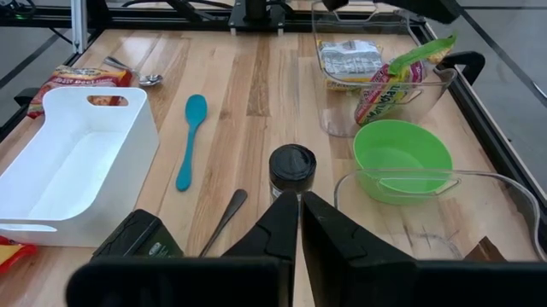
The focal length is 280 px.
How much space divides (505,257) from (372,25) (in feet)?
1.795

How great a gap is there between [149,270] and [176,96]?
0.495 metres

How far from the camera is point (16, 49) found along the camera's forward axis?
2.041ft

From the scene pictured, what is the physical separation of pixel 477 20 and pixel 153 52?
10.917 ft

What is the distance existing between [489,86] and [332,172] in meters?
2.294

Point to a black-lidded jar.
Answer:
[291,167]

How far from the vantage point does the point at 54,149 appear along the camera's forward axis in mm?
371

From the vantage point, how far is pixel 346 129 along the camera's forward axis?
43.5 centimetres

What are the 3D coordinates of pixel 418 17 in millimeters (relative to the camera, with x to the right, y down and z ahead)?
(341, -324, 643)

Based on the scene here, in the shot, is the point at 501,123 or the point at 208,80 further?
the point at 501,123

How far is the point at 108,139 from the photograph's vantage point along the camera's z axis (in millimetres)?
418

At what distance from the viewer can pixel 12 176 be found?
311mm

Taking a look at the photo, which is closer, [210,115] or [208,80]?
[210,115]

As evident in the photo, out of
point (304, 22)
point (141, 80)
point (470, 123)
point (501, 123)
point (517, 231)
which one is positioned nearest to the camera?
point (517, 231)

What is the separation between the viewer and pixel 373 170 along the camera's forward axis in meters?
0.351

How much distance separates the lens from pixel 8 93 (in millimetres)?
508

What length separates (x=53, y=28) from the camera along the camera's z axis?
66.8 centimetres

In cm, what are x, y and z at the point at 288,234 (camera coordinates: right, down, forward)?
(0.4, 2.0, 6.8)
